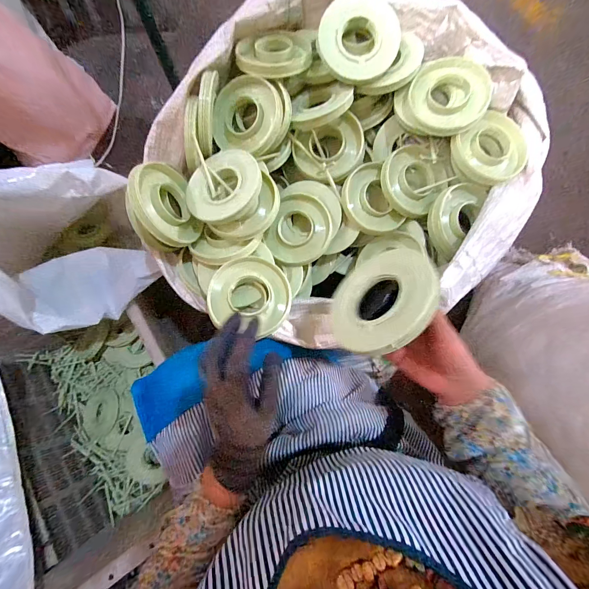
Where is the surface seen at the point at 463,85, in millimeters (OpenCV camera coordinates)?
(286, -353, 482)

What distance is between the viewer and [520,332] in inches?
23.31

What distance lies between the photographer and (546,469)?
0.300 m

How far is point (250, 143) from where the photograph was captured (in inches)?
19.31

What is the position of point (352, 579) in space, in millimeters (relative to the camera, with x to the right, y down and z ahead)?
(42, 203, 203)

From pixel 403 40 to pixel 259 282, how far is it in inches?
19.40

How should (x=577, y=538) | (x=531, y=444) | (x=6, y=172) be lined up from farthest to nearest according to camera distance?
(x=6, y=172) > (x=531, y=444) > (x=577, y=538)

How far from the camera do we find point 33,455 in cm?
68.1

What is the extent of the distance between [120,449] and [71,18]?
1700 mm

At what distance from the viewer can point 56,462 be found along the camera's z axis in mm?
718

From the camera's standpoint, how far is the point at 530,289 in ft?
2.361

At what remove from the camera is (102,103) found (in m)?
1.058

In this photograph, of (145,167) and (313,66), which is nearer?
(145,167)

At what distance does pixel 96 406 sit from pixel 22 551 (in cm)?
33.1

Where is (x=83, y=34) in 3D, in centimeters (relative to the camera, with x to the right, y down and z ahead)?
(-92.1, -113.6, 124.5)

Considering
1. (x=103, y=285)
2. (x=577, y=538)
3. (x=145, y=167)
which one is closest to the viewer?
(x=577, y=538)

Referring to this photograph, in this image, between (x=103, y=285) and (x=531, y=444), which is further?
(x=103, y=285)

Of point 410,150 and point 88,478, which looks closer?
point 410,150

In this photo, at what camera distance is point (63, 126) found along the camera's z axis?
0.981 metres

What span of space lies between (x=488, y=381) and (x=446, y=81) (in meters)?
0.491

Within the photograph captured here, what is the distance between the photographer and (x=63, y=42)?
1229mm

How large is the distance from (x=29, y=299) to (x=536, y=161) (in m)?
1.051

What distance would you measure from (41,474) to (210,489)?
646 millimetres
